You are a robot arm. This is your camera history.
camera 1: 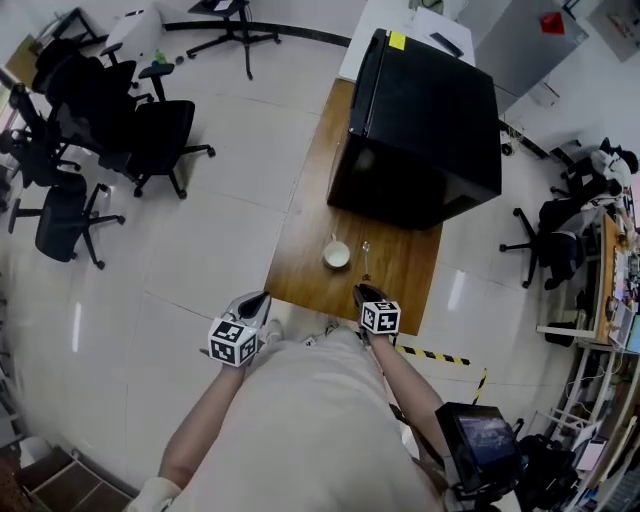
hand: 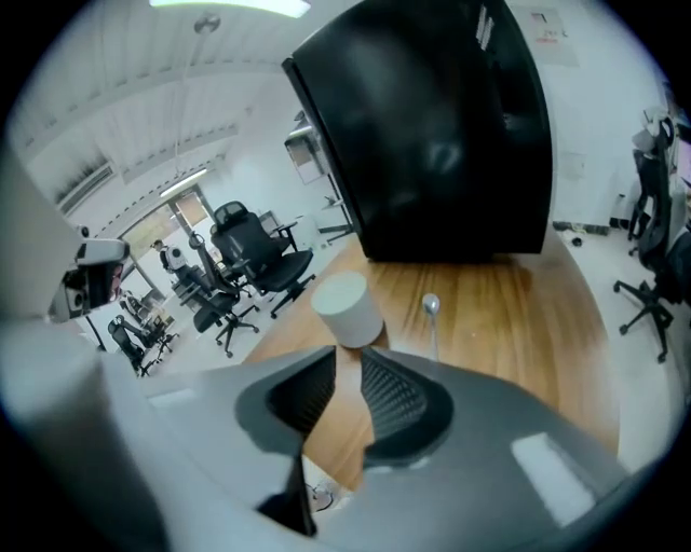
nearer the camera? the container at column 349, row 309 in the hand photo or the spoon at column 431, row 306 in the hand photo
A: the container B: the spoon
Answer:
A: the container
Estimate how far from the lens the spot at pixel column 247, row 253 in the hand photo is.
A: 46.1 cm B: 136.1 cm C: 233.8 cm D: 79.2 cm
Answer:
B: 136.1 cm
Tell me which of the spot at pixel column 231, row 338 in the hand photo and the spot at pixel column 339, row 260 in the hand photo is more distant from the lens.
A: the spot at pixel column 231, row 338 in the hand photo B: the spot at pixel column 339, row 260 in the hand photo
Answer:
A: the spot at pixel column 231, row 338 in the hand photo
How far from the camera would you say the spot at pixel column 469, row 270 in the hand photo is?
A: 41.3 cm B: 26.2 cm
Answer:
B: 26.2 cm
